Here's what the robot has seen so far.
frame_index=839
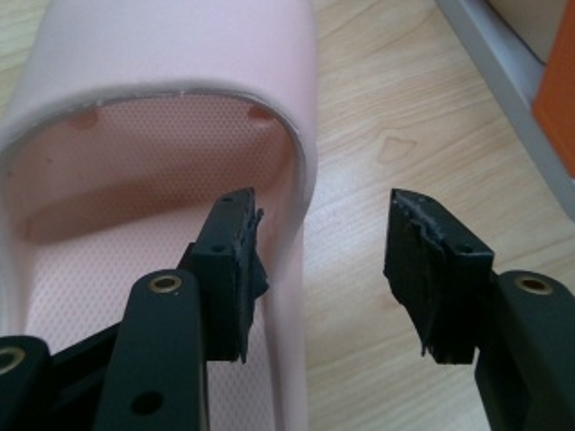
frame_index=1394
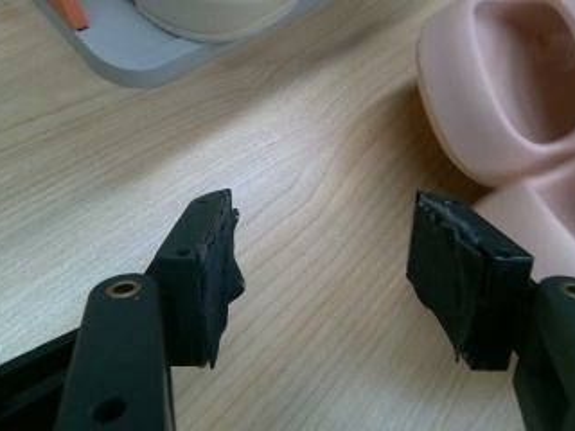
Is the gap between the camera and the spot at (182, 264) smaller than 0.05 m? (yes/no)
no
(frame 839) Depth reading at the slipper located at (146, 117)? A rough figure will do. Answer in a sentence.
The range from the camera to the slipper located at (146, 117) is 0.16 m.
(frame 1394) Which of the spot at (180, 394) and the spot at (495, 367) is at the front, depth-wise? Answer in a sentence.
Comparing how far the spot at (180, 394) and the spot at (495, 367) are from the camera, the nearer is the spot at (495, 367).
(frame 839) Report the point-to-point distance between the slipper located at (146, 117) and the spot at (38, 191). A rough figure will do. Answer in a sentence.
From the slipper located at (146, 117) to the spot at (38, 191) it is 0.05 m.
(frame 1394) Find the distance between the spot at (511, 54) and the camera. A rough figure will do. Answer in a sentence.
Seen from the camera, the spot at (511, 54) lies at a depth of 0.19 m.
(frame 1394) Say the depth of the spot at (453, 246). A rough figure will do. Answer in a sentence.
Seen from the camera, the spot at (453, 246) lies at a depth of 0.08 m.
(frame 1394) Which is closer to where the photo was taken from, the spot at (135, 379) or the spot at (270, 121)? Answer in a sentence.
In the depth comparison of the spot at (135, 379) and the spot at (270, 121), the closer one is the spot at (135, 379).
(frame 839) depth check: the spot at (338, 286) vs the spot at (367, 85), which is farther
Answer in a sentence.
Given the spot at (338, 286) and the spot at (367, 85), the farther one from the lens is the spot at (367, 85).
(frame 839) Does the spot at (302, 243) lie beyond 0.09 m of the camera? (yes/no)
yes
